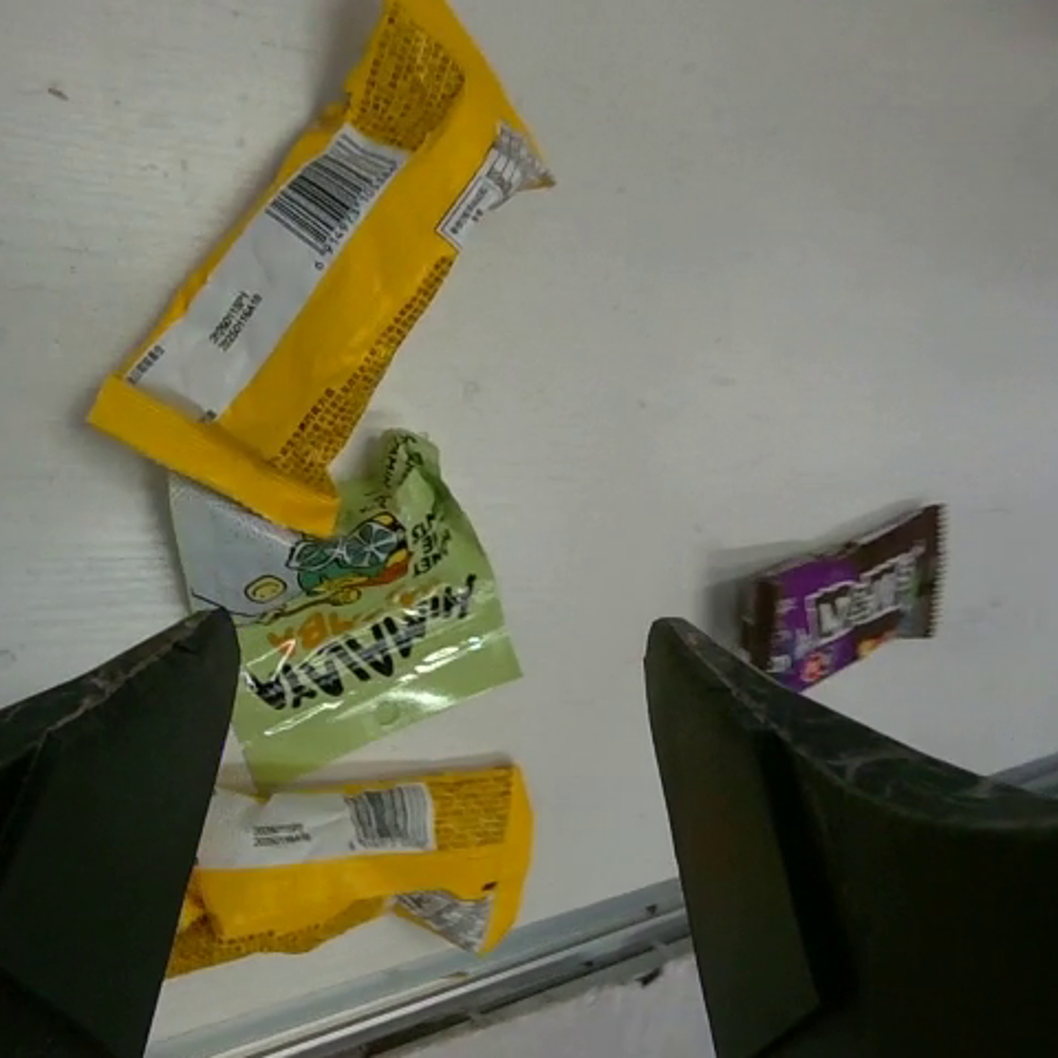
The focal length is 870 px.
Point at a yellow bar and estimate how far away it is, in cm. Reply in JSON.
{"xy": [309, 265], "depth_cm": 20.0}
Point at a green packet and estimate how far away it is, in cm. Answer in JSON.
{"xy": [364, 640], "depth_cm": 25.8}
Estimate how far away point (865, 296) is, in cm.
32.9
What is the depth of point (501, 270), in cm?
25.1
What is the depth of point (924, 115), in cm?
32.0
